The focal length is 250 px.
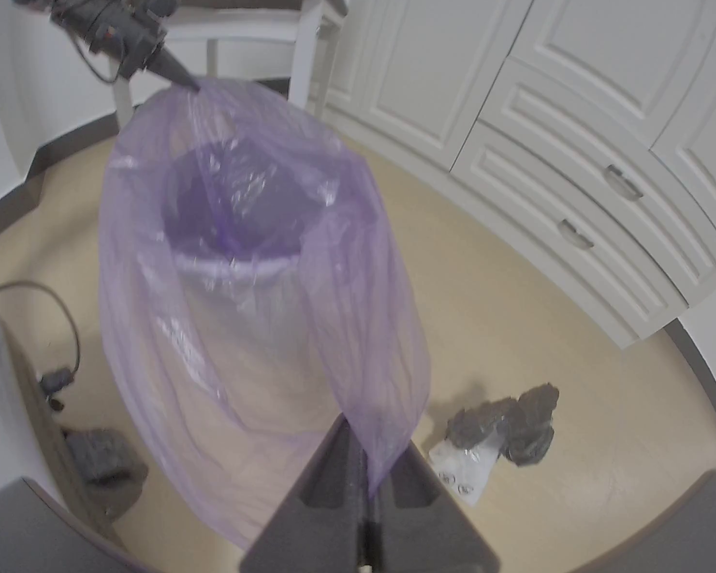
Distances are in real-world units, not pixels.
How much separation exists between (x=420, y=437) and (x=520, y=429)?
0.492 feet

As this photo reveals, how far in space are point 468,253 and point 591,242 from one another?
1.131ft

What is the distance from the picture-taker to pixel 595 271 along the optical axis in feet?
1.709

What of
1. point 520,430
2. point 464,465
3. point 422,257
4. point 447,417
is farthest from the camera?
point 422,257

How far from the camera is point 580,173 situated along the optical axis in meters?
0.441

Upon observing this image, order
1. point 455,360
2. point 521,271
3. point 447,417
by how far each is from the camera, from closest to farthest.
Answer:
point 447,417, point 455,360, point 521,271

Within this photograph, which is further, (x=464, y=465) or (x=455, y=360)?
(x=455, y=360)

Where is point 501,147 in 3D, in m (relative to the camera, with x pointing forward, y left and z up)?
(0.553, -0.377, 0.367)

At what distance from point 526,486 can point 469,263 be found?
490 millimetres

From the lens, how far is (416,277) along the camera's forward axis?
0.521 m

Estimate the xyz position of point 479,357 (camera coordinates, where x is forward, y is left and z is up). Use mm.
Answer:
(437, -230, -135)

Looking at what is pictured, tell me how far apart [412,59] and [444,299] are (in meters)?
0.688

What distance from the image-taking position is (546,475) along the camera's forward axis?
31.4cm

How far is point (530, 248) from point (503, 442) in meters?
0.604

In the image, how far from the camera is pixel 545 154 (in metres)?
0.481

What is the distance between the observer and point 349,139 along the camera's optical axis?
0.853 metres

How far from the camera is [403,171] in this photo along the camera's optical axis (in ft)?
2.644

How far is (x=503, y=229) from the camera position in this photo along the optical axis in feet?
2.241

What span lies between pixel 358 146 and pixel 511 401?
0.857 meters

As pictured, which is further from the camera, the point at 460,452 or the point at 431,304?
the point at 431,304

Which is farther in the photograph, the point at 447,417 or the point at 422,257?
the point at 422,257

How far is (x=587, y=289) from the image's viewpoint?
0.564 meters

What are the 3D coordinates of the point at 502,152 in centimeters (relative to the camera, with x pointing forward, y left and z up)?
(55.8, -38.3, 35.6)
